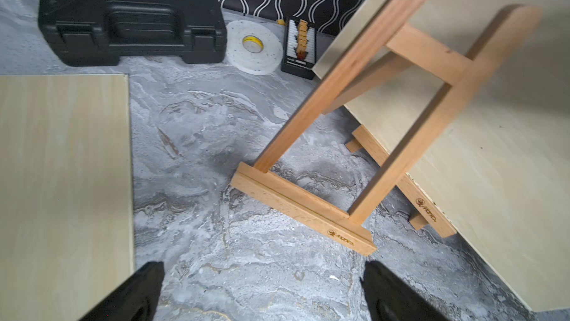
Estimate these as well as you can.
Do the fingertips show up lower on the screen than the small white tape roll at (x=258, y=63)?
yes
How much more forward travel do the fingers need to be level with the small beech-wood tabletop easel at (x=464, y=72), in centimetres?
10.7
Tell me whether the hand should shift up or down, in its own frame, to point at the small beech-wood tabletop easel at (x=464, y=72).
up
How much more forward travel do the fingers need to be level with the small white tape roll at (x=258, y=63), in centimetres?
35.9
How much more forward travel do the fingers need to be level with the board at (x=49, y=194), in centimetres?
13.2
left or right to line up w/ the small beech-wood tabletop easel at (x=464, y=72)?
right
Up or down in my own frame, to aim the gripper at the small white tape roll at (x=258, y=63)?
up
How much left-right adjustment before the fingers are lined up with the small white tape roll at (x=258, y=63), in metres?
left by 0.013
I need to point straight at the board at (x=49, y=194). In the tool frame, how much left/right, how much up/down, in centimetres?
left by 24.3, down by 5.7
